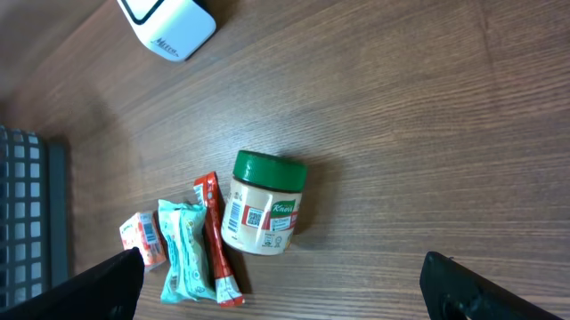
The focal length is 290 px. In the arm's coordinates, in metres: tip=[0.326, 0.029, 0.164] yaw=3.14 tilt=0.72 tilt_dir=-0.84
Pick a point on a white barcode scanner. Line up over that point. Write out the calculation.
White barcode scanner: at (173, 23)
Where the gripper would land: (387, 215)
Gap right in the picture ≈ -0.228 m
Gap up in the picture ≈ 0.214 m
Picture right, in the arm's axes = (cos(yaw), sin(yaw)) = (cos(3.14), sin(3.14)) = (-1.000, 0.002)
Picture up, in the arm's axes = (-sin(yaw), cos(yaw)) = (-0.002, -1.000)
Move = gap right × picture right + gap up × picture up = -0.228 × (-1.000, 0.002) + 0.214 × (-0.002, -1.000) = (0.228, -0.214) m
Target = tip + move = (0.326, 0.029) + (0.228, -0.214) = (0.554, -0.185) m
Length of the move = √(0.228² + (-0.214)²) = 0.313 m
Lined up already (within 0.02 m)? 0.313 ≥ 0.02, so no
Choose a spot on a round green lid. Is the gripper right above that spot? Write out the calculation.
Round green lid: at (270, 172)
Where the gripper would land: (387, 215)
Gap right in the picture ≈ -0.081 m
Gap up in the picture ≈ 0.036 m
Picture right, in the arm's axes = (cos(yaw), sin(yaw)) = (cos(3.14), sin(3.14)) = (-1.000, 0.002)
Picture up, in the arm's axes = (-sin(yaw), cos(yaw)) = (-0.002, -1.000)
Move = gap right × picture right + gap up × picture up = -0.081 × (-1.000, 0.002) + 0.036 × (-0.002, -1.000) = (0.081, -0.036) m
Target = tip + move = (0.326, 0.029) + (0.081, -0.036) = (0.407, -0.007) m
Length of the move = √(0.081² + (-0.036)²) = 0.089 m
Lined up (within 0.02 m)? 0.089 ≥ 0.02, so no
